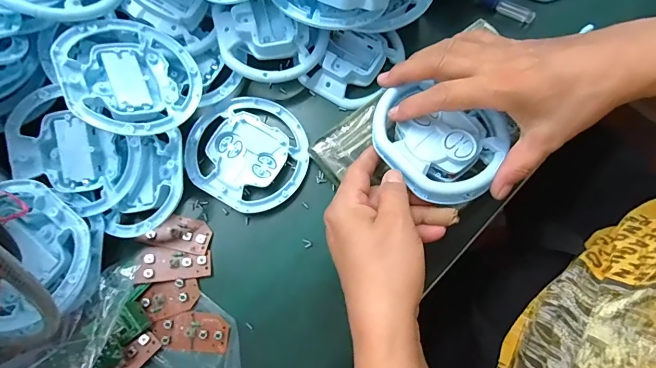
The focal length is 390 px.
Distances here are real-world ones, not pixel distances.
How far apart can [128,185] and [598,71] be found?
35.1cm

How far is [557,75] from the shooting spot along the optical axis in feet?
0.82

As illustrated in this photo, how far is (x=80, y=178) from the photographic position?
32.5 centimetres

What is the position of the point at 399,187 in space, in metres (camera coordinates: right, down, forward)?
(0.050, 0.002, 0.275)

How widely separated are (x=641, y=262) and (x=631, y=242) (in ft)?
0.09

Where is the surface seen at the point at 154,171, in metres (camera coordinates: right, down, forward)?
(-0.147, -0.010, 0.333)

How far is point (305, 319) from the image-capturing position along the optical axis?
0.33 m

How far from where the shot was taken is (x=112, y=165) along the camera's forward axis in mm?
328

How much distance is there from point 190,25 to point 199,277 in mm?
219

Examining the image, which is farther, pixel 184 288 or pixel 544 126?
pixel 184 288

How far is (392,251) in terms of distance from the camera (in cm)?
23.8

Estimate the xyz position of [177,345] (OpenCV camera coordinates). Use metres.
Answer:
(-0.121, 0.131, 0.319)

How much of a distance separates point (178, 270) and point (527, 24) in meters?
0.40

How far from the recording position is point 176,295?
0.33 metres

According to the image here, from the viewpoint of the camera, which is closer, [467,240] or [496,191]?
[496,191]

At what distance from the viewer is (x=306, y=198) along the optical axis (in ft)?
1.15

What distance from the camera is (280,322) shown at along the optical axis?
327mm

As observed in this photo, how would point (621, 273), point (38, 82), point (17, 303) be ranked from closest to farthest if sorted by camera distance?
point (621, 273) → point (17, 303) → point (38, 82)

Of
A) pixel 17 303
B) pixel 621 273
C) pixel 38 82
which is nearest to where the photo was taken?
pixel 621 273

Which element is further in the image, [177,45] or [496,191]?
[177,45]

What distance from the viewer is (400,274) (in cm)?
23.4

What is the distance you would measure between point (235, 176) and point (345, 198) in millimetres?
123

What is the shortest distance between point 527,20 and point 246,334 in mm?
392
